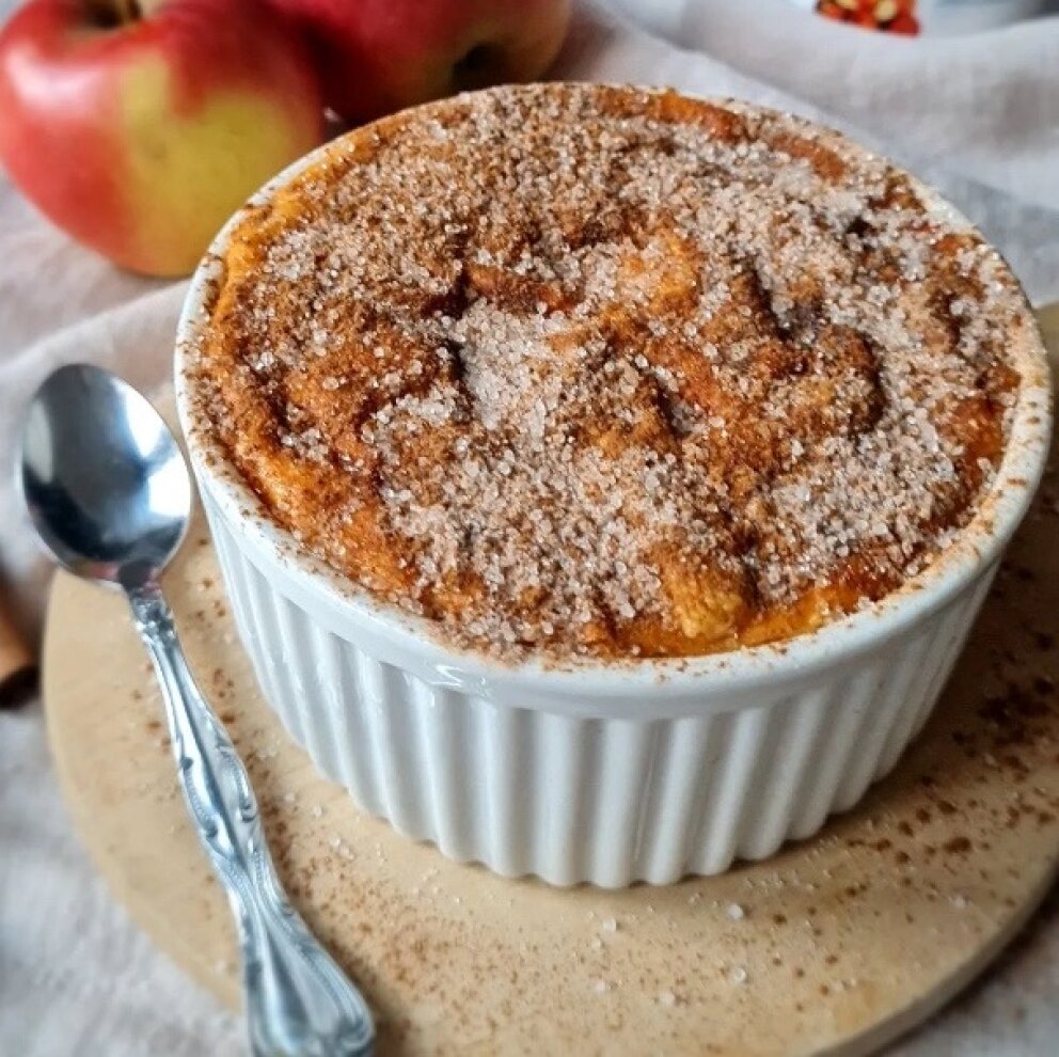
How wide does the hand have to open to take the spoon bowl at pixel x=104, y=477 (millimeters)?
24 millimeters
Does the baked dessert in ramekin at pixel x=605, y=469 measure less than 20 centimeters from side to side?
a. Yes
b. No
a
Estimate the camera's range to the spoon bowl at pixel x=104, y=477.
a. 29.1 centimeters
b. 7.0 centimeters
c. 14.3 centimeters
a
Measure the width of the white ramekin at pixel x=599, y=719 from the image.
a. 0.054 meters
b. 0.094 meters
b
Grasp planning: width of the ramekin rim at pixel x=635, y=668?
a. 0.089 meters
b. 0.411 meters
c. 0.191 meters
a
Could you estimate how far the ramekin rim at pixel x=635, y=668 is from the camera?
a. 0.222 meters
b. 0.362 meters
a
